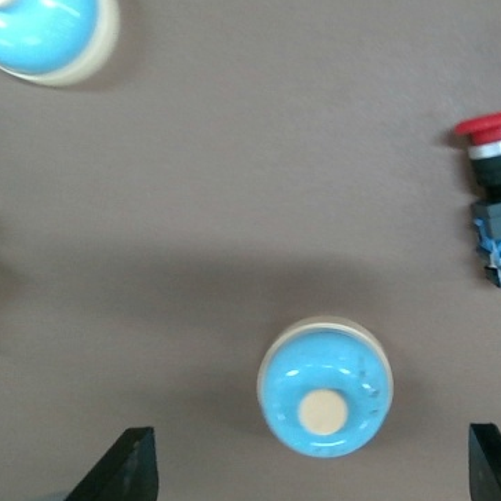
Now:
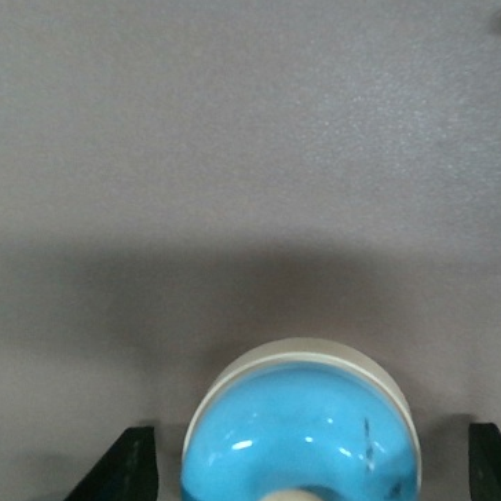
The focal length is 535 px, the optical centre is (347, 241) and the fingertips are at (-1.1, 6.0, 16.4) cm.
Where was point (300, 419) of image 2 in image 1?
[325, 357]
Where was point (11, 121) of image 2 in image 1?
[148, 182]
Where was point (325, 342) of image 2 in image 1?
[339, 317]
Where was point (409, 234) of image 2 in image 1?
[386, 257]
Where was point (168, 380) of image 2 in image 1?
[245, 340]
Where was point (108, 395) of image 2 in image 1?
[208, 349]
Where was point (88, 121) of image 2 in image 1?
[200, 188]
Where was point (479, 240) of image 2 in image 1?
[426, 261]
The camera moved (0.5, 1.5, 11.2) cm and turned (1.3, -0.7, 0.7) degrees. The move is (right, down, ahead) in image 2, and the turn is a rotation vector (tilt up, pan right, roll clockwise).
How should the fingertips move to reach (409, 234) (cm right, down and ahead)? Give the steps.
In image 1: (386, 257)
Lens distortion: small
With the camera's turn undone = (386, 257) rotated by (-1.3, 0.7, -0.7) degrees = (393, 269)
Disparity in y = 269 - 234 = 35 px
Pixels from centre = 269 - 241 = 28 px
Depth = (focal length * move down - pixels from centre * move ahead) / disparity = (535 * 1.5 - 28 * 11.2) / 35 = (802.5 - 313.6) / 35 = 488.9 / 35 = 14.0 cm
Right of the camera = (x - centre x) * depth / focal length = (409 - 347) * 14.0 / 535 = 1.6 cm
Down from the camera = (y - centre y) * depth / focal length = (234 - 241) * 14.0 / 535 = -0.2 cm
From the fingertips = (right, down, depth) - fingertips = (1.6, -0.2, 14.0) - (-1.1, 6.0, 16.4) = (2.7, -6.2, -2.4) cm
Would the fingertips close on that exact spot? no
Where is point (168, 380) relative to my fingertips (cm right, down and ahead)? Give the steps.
In image 1: (245, 340)
Lens distortion: small
With the camera's turn undone = (245, 340) rotated by (-1.3, 0.7, -0.7) degrees = (253, 354)
Disparity in x = 253 - 168 = 85 px
Pixels from centre = 253 - 347 = -94 px
Depth = (focal length * move right - pixels from centre * move ahead) / disparity = (535 * 0.5 - (-94) * 11.2) / 85 = (267.5 - (-1052.8)) / 85 = 1320.3 / 85 = 15.5 cm
Right of the camera = (x - centre x) * depth / focal length = (168 - 347) * 15.5 / 535 = -5.2 cm
Down from the camera = (y - centre y) * depth / focal length = (380 - 241) * 15.5 / 535 = 4.0 cm
From the fingertips = (right, down, depth) - fingertips = (-5.2, 4.0, 15.5) - (-1.1, 6.0, 16.4) = (-4.1, -2.0, -0.9) cm
Would the fingertips close on that exact spot? no
